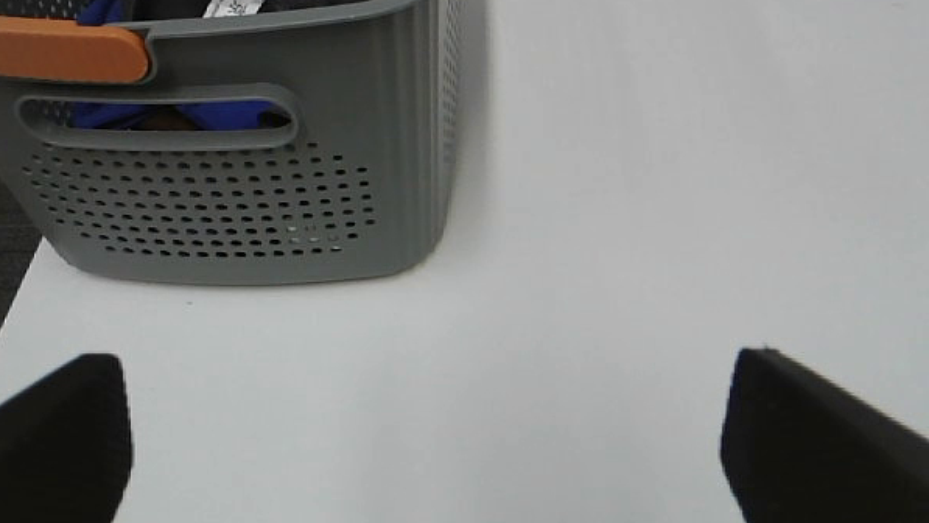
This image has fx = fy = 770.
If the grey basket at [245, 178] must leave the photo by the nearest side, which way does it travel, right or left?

left

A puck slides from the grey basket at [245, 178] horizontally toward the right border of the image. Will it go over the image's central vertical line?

yes

